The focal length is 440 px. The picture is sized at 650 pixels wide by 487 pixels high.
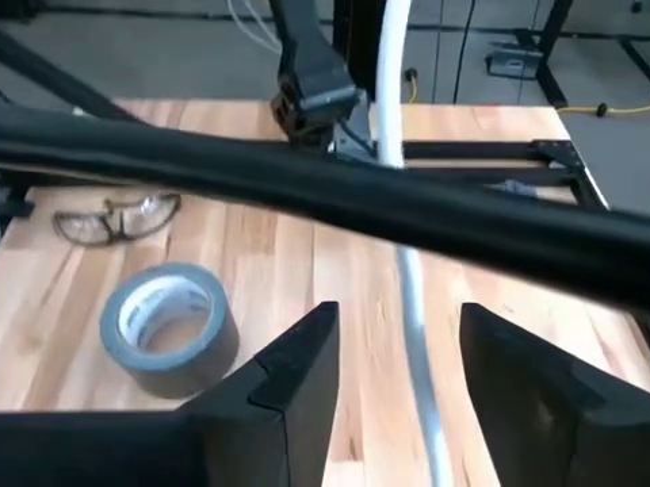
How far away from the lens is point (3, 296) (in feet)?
1.604

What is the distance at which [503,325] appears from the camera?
87mm

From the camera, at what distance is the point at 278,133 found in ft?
2.131

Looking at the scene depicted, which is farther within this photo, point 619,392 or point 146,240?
point 146,240

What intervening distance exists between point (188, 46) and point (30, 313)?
2091 mm

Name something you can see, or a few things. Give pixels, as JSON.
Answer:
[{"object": "cable", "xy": [420, 344]}]

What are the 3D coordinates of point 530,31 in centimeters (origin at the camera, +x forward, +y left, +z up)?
(235.8, -115.2, 119.1)

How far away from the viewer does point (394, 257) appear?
53.1 centimetres

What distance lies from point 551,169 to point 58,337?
2.070 ft

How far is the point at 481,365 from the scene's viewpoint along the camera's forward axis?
0.288 ft

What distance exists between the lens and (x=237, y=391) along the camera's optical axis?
63 mm

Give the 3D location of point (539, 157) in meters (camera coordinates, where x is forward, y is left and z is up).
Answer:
(0.607, -0.310, 0.124)

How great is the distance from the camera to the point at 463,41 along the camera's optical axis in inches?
92.01

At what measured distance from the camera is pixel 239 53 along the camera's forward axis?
7.244ft

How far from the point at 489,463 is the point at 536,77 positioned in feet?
7.551

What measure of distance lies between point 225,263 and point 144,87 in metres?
1.788

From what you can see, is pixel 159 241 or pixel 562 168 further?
pixel 562 168

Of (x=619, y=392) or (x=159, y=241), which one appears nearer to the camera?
(x=619, y=392)
